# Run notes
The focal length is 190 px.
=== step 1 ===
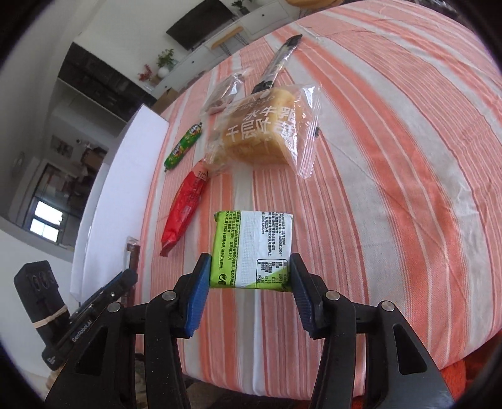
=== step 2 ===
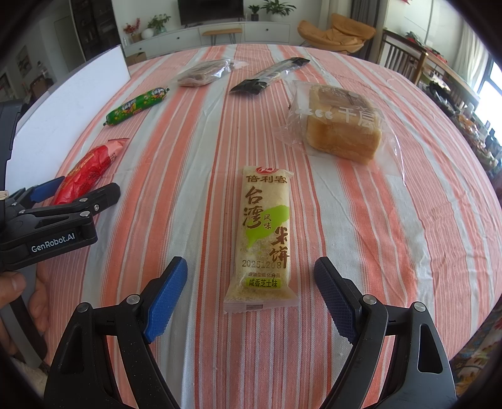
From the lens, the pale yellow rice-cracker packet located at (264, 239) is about 10.8 cm away.
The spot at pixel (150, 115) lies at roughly 21.2 cm from the camera.
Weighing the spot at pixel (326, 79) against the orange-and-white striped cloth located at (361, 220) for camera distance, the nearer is the orange-and-white striped cloth located at (361, 220).
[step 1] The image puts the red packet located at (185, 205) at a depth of 21.9 cm.
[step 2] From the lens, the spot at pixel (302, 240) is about 12.5 cm away.
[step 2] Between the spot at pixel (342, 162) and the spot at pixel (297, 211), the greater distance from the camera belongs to the spot at pixel (342, 162).
